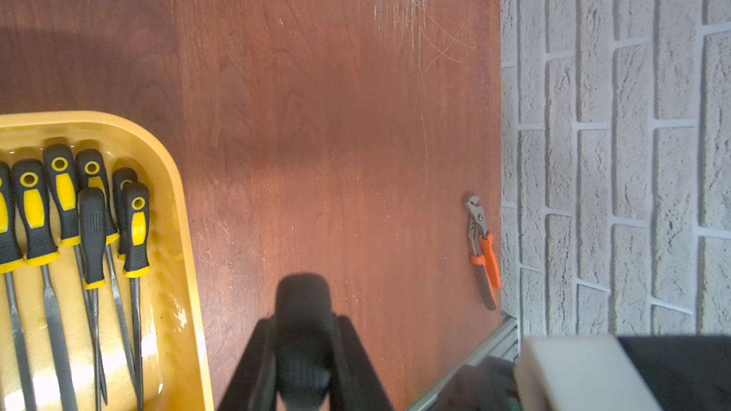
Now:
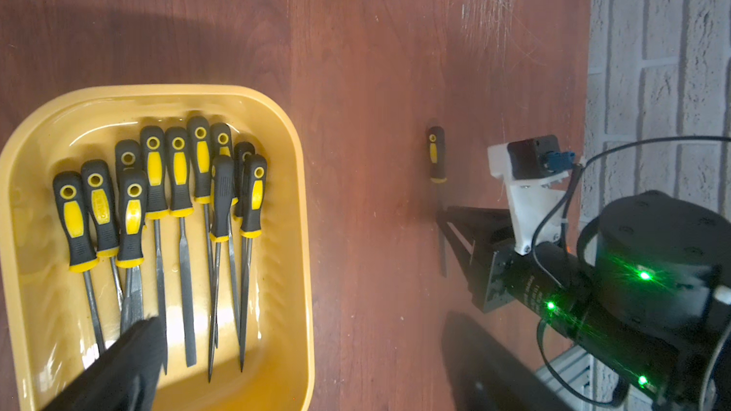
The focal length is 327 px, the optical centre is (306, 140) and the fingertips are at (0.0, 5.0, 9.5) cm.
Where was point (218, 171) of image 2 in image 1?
[83, 208]
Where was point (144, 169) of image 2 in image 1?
out of view
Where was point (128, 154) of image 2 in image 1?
out of view
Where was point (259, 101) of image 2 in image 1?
[122, 127]
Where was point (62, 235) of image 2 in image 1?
out of view
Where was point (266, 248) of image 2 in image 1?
[161, 283]
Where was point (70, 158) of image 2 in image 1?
out of view
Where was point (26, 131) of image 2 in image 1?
out of view
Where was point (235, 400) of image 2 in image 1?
out of view
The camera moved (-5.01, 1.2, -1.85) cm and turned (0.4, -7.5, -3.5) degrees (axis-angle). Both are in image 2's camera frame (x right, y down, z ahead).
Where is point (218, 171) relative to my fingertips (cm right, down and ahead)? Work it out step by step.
Match in image 1: (83, 208)
Lens distortion: small
With the camera's turn undone = (83, 208) rotated by (-0.4, 7.5, 3.5) degrees = (137, 194)
Shift in x = 137 - 218 = -81 px
Pixels from centre = 137 - 306 = -169 px
Depth = (focal length * move right - pixels from centre * move ahead) / shift = (327 * (-5.01) - (-169) * (-1.85)) / (-81) = (-1638.27 - 312.65) / (-81) = -1950.92 / (-81) = 24.1 cm
Right of the camera: about -6.5 cm
Down from the camera: about 2.1 cm
Offset = (right, down, depth) - fingertips = (-6.5, 2.1, 24.1) - (0.0, 5.0, 9.5) = (-6.5, -2.9, 14.6) cm
Would the fingertips close on that exact spot? no
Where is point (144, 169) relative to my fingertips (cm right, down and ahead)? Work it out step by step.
Match in image 1: out of view, so can't triangulate
Estimated depth: about 22.9 cm
Right of the camera = (x - centre x) * depth / focal length = (144 - 306) * 22.9 / 327 = -11.3 cm
Down from the camera = (y - centre y) * depth / focal length = (169 - 140) * 22.9 / 327 = 2.0 cm
Offset = (right, down, depth) - fingertips = (-11.3, 2.0, 22.9) - (0.0, 5.0, 9.5) = (-11.3, -3.0, 13.4) cm
Would the fingertips close on that exact spot? no
